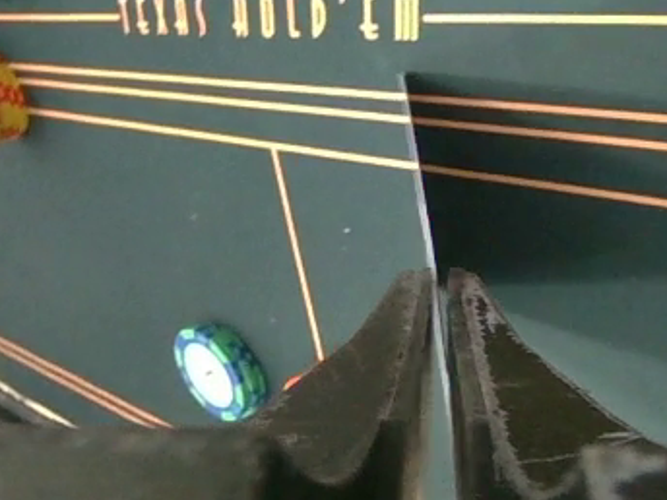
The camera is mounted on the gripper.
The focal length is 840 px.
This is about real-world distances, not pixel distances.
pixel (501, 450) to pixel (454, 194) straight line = 15 centimetres.
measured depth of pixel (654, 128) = 17 centimetres.
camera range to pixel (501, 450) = 7 centimetres.
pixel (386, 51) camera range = 21 centimetres.
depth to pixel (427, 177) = 22 centimetres.
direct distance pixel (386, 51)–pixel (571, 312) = 8 centimetres.
